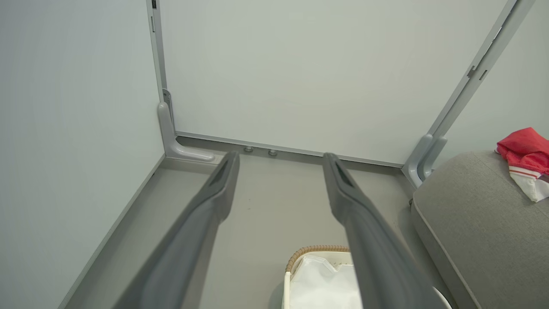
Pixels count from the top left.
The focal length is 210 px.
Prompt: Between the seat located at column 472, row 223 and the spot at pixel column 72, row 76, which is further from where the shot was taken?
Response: the seat located at column 472, row 223

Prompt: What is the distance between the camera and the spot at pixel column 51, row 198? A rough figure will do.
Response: 12 inches

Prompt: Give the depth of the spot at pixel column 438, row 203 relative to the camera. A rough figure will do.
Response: 23 inches

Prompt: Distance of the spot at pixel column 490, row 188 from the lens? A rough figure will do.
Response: 18 inches

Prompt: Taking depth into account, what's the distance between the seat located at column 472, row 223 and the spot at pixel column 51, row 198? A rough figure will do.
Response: 34 inches

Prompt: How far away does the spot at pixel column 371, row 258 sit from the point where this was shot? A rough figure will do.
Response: 3 inches

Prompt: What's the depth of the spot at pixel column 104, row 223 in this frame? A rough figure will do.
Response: 18 inches

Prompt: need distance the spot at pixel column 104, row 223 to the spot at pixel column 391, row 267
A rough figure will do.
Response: 23 inches

